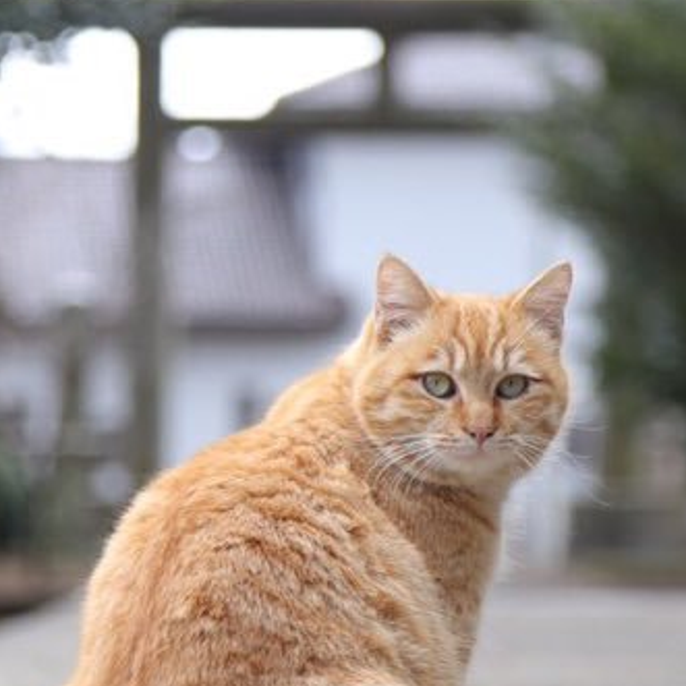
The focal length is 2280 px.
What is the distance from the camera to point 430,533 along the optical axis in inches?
149

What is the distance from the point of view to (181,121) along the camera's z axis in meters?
18.5

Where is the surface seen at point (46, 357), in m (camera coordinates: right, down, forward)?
(-4.57, 0.23, 35.42)

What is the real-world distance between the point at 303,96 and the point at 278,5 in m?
17.2

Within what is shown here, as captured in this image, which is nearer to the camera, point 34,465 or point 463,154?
point 34,465

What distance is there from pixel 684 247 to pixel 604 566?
3824mm

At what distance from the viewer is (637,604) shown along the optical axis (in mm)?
13017

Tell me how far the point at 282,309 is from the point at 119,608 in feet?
108

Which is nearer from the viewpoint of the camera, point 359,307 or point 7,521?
point 7,521

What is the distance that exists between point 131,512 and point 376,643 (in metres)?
0.53

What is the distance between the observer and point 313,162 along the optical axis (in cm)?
3650

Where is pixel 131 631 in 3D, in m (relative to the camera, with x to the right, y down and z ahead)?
(-0.32, 0.43, 3.42)

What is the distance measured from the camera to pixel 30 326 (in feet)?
107

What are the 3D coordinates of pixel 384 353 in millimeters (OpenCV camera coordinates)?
(72, 18, 3953)

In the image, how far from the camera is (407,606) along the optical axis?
3584mm

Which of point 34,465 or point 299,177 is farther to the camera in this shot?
point 299,177

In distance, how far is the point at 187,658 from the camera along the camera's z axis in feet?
11.0

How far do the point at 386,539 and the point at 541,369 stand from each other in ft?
1.77

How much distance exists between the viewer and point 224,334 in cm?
3646

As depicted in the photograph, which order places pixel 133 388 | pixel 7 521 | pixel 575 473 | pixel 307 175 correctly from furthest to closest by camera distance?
pixel 307 175, pixel 7 521, pixel 133 388, pixel 575 473

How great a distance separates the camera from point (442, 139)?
35304mm

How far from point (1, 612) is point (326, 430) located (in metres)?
9.88

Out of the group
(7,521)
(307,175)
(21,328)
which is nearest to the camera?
(7,521)
